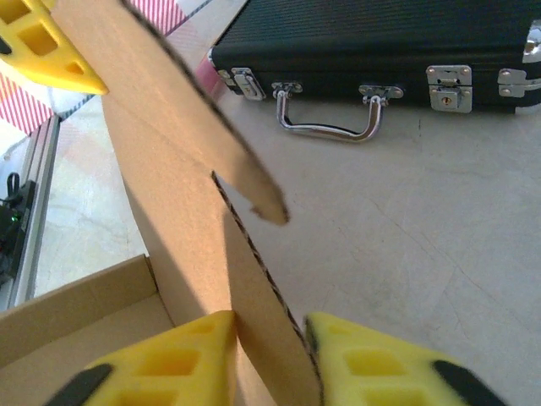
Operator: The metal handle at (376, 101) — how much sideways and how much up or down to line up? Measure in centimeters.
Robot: 8.3 to the right, then 3.0 up
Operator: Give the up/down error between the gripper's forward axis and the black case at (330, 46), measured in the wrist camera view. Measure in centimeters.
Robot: 6.9 up
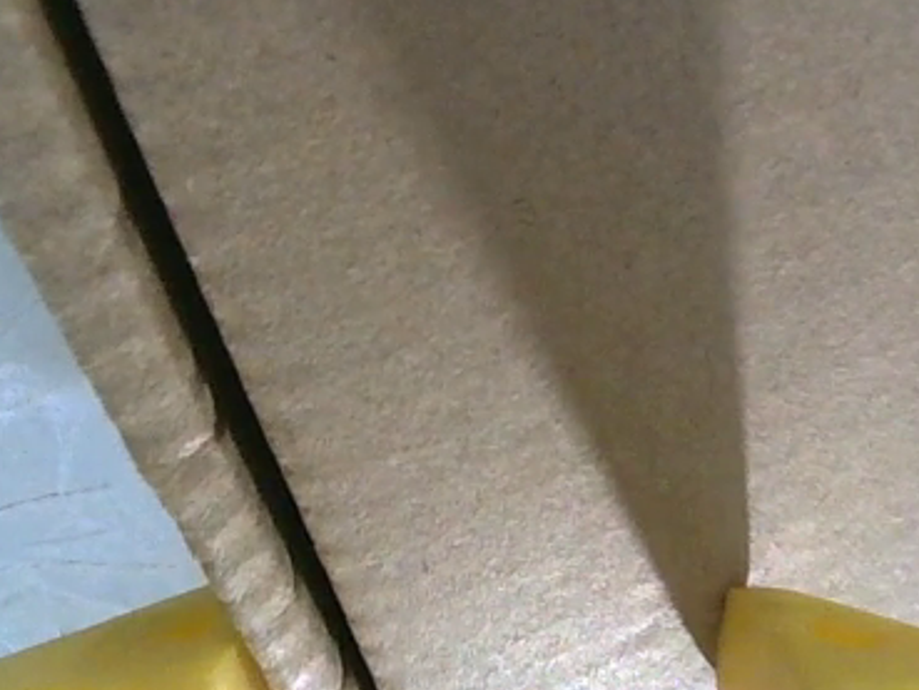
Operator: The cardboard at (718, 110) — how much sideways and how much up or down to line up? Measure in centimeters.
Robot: 1.5 to the right, then 5.1 up
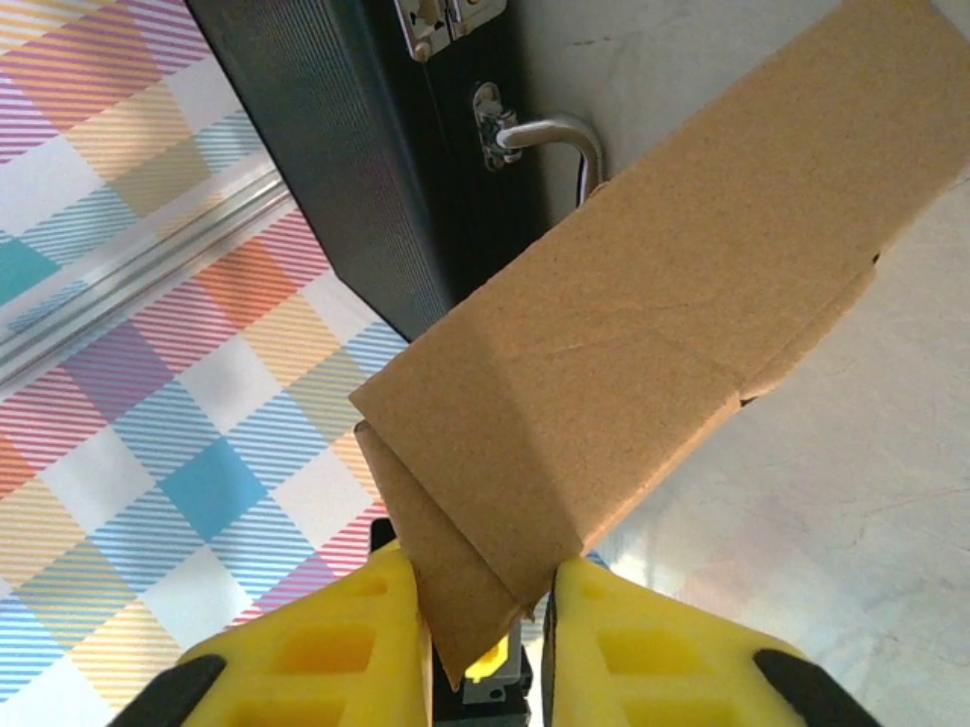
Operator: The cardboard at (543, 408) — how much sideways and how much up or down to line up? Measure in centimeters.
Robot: 0.9 to the right, then 2.4 up
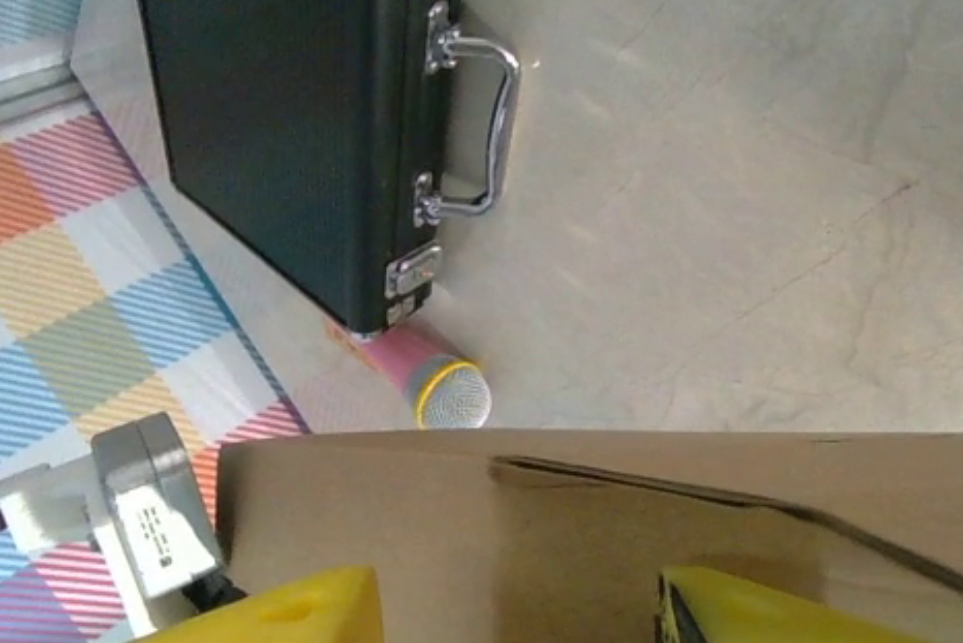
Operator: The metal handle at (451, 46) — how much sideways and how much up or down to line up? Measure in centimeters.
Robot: 2.7 to the left, then 1.4 up
